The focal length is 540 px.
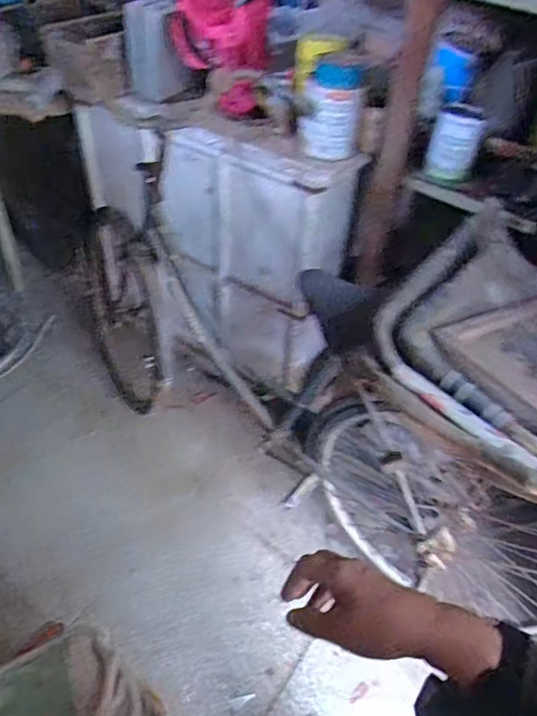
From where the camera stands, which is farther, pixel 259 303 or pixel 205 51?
pixel 259 303

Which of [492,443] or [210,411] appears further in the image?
[210,411]

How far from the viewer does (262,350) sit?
5.301 ft

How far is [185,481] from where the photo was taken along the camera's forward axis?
156.9 centimetres

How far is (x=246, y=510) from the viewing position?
151.0 cm

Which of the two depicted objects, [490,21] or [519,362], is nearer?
[519,362]

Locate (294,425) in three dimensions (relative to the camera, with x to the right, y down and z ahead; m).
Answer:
(0.064, 0.165, 1.325)

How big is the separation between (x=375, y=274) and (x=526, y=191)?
42.0cm

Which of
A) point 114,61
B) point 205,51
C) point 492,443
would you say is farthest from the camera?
point 114,61

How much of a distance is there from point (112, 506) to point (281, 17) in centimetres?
131.8

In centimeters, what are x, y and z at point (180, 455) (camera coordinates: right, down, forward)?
(-25.7, 28.6, 158.5)

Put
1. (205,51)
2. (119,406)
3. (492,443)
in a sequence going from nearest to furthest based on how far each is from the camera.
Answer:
1. (492,443)
2. (205,51)
3. (119,406)

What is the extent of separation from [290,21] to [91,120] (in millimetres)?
620

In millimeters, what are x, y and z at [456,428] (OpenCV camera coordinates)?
(250, 93, 717)

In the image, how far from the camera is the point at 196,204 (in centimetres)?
140.3

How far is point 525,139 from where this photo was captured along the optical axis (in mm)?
1352

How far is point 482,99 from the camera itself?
129.0 cm

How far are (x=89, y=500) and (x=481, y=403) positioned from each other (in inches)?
46.33

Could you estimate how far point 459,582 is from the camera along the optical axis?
122.4cm

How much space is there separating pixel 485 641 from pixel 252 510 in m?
1.162

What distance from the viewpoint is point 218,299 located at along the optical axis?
1589 millimetres

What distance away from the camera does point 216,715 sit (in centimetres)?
118.3

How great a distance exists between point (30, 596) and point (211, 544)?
0.471 m
